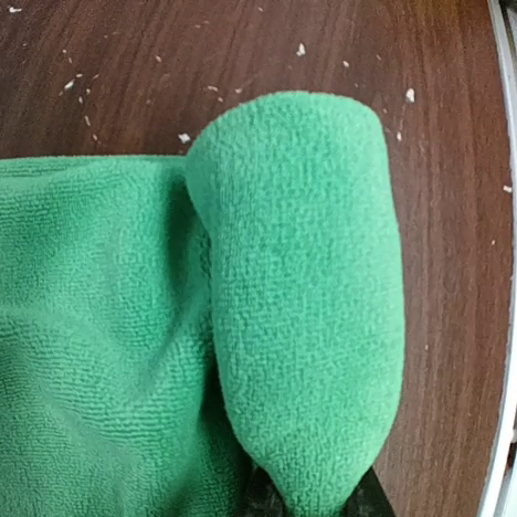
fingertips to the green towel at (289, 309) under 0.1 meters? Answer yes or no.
Yes.
